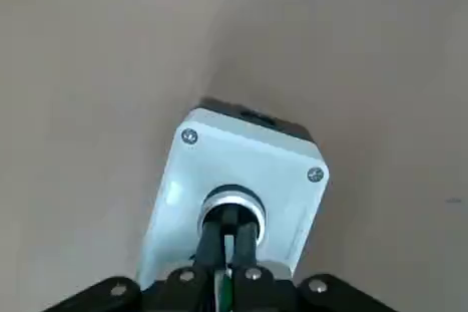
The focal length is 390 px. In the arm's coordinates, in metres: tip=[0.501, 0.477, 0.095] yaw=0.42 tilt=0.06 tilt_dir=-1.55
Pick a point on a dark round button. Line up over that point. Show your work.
Dark round button: at (230, 209)
Going straight down, the gripper lands at: (243, 169)
Error right in the image ≈ 0.000 m
Error up in the image ≈ 0.011 m (measured in the arm's xy plane; from this camera angle, the point appears below the landing spot)
Image right, in the arm's axes = (cos(yaw), sin(yaw)) = (cos(0.42), sin(0.42)) = (0.913, 0.408)
Image up, in the arm's axes = (-sin(yaw), cos(yaw)) = (-0.408, 0.913)
Move = error right × image right + error up × image up = 0.000 × (0.913, 0.408) + 0.011 × (-0.408, 0.913) = (-0.004, 0.010) m
Goal = tip + move = (0.501, 0.477) + (-0.004, 0.010) = (0.497, 0.487) m
Length of the move = √((-0.004)² + 0.010²) = 0.011 m
Already lined up (within 0.02 m)? 0.011 < 0.02, so yes
